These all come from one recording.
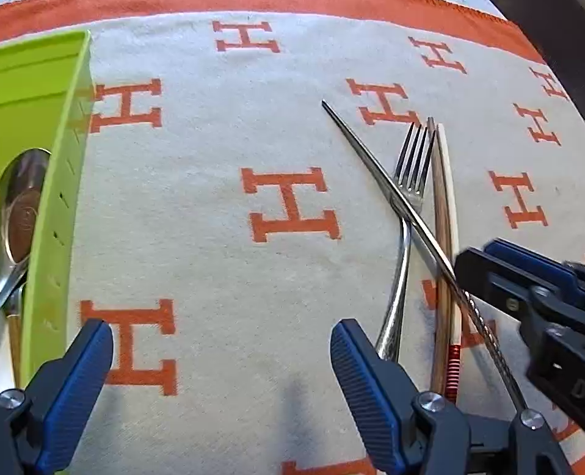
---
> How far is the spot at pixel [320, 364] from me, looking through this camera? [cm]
16.8 centimeters.
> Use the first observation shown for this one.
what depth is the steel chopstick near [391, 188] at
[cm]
21.4 centimeters.
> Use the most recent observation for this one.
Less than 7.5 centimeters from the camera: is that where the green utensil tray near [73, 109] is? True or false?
False.
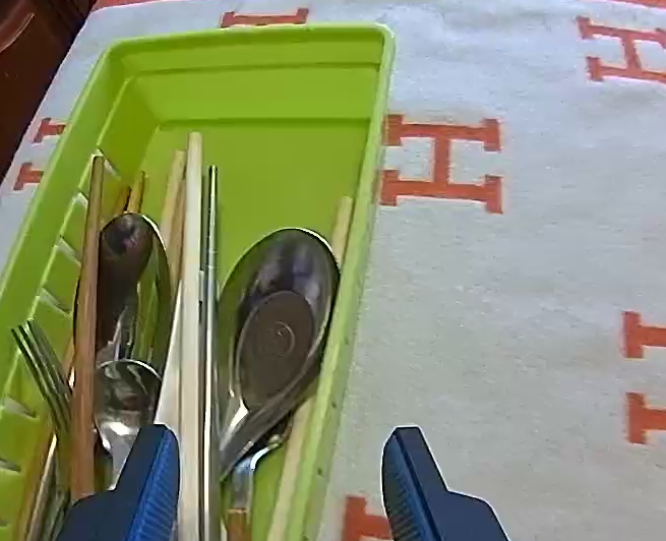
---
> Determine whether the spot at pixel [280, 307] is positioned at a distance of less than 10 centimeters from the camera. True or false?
False.
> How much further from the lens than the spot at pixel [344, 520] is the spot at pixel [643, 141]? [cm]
4.4 centimeters.
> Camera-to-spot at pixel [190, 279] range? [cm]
19.8 centimeters.
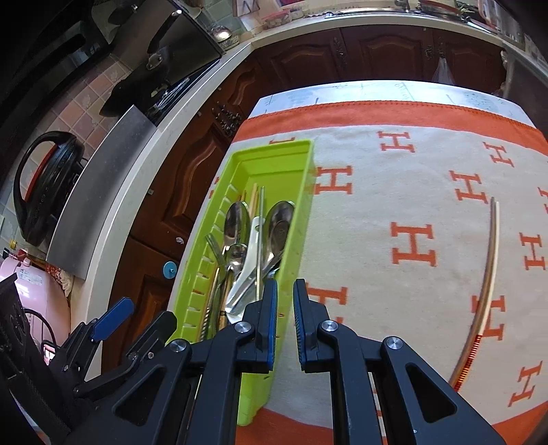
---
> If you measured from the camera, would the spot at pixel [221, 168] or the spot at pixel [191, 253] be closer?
The spot at pixel [191, 253].
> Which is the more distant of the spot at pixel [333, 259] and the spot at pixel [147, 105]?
The spot at pixel [147, 105].
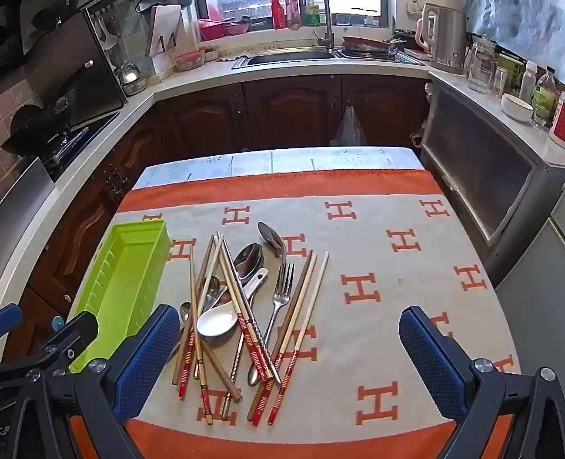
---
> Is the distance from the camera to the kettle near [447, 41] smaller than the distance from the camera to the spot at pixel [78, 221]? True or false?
False.
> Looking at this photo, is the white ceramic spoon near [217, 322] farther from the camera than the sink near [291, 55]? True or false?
False.
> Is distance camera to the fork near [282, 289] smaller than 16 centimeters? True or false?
False.
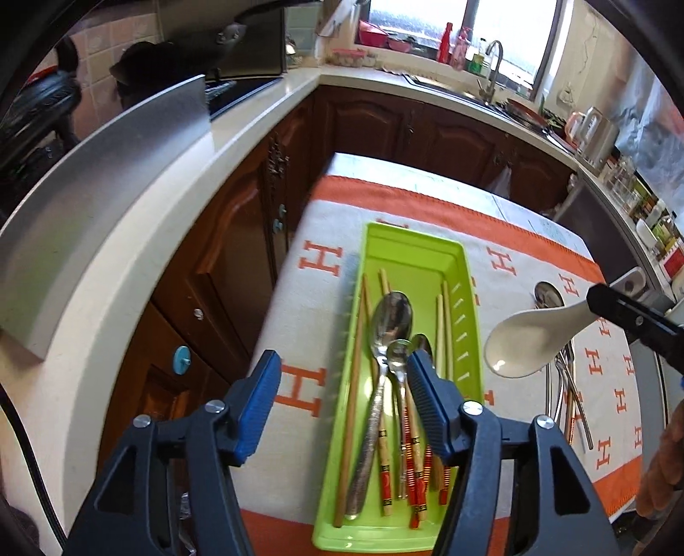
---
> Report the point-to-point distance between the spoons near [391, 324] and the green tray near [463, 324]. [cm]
7.6 centimeters.
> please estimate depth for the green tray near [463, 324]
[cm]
23.7 centimeters.
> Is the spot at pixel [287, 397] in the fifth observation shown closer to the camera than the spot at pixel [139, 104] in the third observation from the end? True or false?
True.
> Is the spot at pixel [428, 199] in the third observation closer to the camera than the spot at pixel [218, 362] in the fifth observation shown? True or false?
True.
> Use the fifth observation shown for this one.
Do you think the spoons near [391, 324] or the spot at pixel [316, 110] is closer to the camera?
The spoons near [391, 324].
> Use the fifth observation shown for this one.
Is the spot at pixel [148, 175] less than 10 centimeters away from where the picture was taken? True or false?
False.
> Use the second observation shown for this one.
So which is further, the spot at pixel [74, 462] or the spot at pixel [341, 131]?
The spot at pixel [341, 131].
